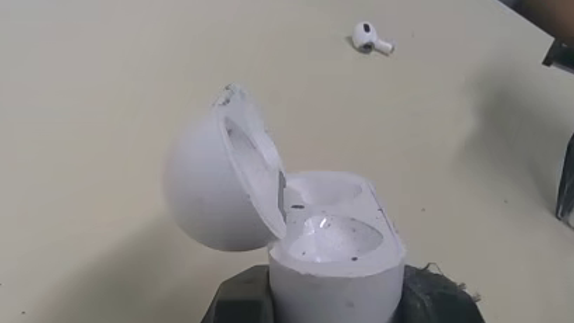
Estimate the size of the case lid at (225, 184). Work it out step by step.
Real span ≈ 2.1 cm
Endpoints: (196, 122), (255, 248)
Span in the image = √((255 − 196)² + (248 − 122)²) = 139 px
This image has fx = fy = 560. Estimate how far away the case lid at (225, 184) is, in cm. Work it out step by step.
Distance from the camera = focal length × real span / span in the image = 560 × 2.1 / 139 = 8.5 cm
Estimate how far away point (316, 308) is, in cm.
7.7
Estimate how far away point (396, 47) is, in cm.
35.5
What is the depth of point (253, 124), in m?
0.093
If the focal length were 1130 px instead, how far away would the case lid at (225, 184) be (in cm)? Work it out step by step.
Distance from the camera = focal length × real span / span in the image = 1130 × 2.1 / 139 = 17.1 cm
